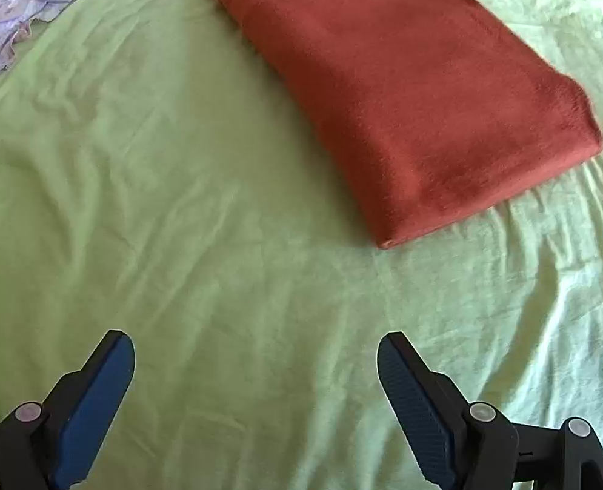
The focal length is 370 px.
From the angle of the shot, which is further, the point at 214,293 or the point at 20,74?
the point at 20,74

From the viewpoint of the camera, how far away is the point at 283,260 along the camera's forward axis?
202 millimetres

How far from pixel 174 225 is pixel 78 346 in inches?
3.50

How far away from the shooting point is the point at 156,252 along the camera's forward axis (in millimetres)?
197

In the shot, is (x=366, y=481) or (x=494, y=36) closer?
(x=366, y=481)

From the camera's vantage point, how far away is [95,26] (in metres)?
0.295

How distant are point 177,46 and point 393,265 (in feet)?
0.835

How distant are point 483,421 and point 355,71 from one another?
0.216 m

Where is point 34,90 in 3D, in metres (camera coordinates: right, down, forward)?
(-0.236, -0.140, 0.251)

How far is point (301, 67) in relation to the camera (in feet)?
0.766

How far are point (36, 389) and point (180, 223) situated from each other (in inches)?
5.06

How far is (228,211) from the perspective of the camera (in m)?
0.212

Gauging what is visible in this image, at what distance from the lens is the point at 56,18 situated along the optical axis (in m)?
0.306

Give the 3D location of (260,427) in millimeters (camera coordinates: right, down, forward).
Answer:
(-18, 88, 163)

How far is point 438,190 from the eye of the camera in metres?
0.200

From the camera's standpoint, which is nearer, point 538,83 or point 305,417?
point 305,417

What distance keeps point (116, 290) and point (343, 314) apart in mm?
123

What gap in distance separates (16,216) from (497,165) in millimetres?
316

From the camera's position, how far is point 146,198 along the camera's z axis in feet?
0.694

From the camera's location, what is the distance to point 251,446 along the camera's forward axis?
6.23 inches

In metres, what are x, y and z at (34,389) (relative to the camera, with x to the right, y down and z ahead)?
(-0.142, 0.081, 0.153)
